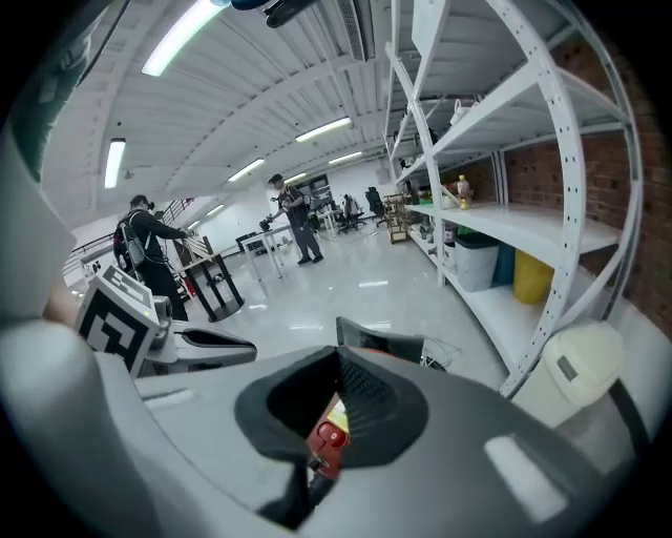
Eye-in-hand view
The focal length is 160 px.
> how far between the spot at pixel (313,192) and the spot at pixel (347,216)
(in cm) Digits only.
170.0
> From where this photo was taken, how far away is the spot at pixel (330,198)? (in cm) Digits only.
527.3
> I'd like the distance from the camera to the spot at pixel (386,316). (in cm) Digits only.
105.1
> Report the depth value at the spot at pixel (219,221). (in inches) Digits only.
192.8
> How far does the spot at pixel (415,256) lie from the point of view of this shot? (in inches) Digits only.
72.1
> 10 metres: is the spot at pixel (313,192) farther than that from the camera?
No.
